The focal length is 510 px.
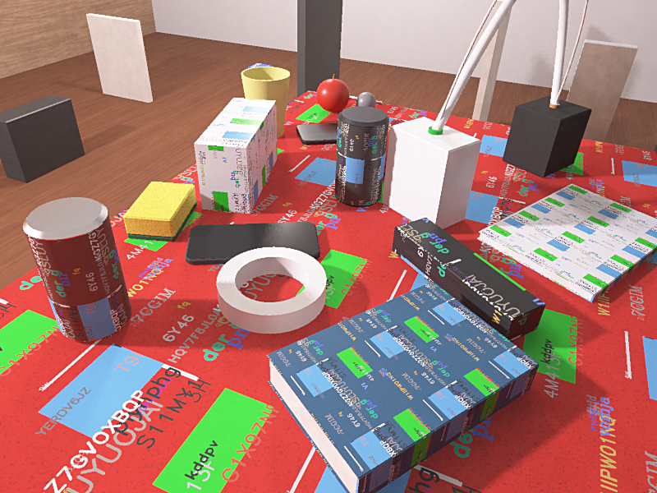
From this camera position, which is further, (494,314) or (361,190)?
(361,190)

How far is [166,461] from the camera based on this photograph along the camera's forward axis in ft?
1.241

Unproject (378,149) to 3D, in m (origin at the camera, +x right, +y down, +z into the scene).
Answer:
(0.064, -0.124, 0.652)

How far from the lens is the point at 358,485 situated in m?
0.341

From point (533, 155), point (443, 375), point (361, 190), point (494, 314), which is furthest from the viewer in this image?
point (533, 155)

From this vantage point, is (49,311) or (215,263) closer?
(49,311)

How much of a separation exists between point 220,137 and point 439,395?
418 mm

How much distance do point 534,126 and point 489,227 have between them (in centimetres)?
23.1

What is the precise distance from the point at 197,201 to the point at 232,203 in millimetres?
61

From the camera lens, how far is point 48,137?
2297mm

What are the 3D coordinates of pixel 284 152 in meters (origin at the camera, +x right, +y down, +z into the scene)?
(-0.073, -0.155, 0.837)

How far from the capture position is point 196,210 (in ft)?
2.216

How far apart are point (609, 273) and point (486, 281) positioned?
169 millimetres

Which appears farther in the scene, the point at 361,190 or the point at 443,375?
the point at 361,190

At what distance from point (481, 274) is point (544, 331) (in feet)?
0.271

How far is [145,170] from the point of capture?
94.61 inches

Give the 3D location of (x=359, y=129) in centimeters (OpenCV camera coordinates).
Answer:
(3.8, -14.6, 63.0)

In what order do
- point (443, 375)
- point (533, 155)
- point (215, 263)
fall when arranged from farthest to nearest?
1. point (533, 155)
2. point (215, 263)
3. point (443, 375)

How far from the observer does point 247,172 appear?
0.638 meters

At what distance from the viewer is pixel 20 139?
7.128ft

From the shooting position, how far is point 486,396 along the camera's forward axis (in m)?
0.397

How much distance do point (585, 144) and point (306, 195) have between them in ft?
1.778

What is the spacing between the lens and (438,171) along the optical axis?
60.5 centimetres
